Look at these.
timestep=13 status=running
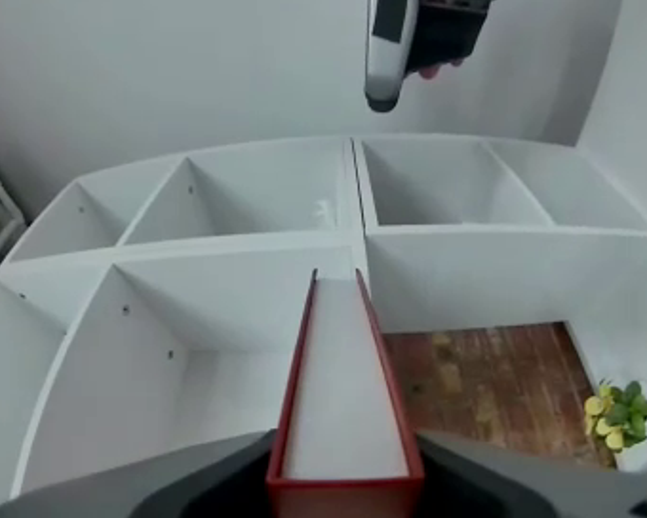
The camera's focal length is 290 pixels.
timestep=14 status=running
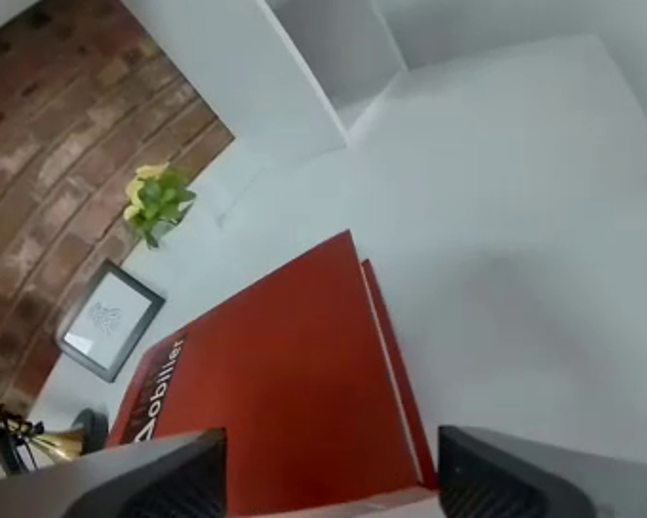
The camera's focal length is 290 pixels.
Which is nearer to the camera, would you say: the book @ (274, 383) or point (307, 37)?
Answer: book @ (274, 383)
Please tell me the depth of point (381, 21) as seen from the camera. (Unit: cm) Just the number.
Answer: 47.4
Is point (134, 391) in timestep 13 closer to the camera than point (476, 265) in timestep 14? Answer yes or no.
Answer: No
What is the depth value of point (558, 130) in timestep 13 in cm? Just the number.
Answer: 53.3
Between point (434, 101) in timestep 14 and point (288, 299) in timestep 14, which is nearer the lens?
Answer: point (288, 299) in timestep 14
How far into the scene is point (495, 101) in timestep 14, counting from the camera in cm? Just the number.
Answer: 31.2
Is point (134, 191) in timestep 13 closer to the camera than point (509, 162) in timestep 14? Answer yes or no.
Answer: No
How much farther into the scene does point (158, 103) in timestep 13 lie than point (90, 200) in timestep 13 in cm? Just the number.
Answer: 17.7
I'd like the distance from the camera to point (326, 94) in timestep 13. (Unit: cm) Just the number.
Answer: 75.0
